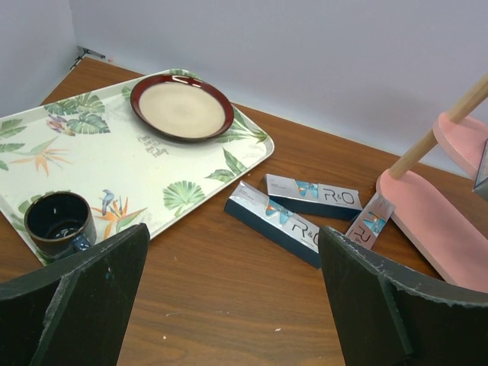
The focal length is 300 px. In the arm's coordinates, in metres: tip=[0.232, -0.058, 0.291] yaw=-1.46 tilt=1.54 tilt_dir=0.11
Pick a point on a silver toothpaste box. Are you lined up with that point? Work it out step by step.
Silver toothpaste box: pixel (293, 232)
Spot straight below the gripper: (173, 350)
Offset right in the image ≈ 0.156 m
Offset up in the image ≈ 0.167 m
Image right, in the arm's axes = (cos(yaw), sin(yaw)) = (cos(-1.46), sin(-1.46)) = (0.111, -0.994)
Image up, in the arm's axes = (-sin(yaw), cos(yaw)) = (0.994, 0.111)
Move = offset right * image right + offset up * image up = 0.156 * (0.111, -0.994) + 0.167 * (0.994, 0.111) = (0.183, -0.137) m
New position = tip + move = (0.232, -0.058) + (0.183, -0.137) = (0.415, -0.195) m
Length of the move = sqrt(0.183^2 + (-0.137)^2) = 0.229 m
Lined up (within 0.02 m)? 0.229 >= 0.02, so no
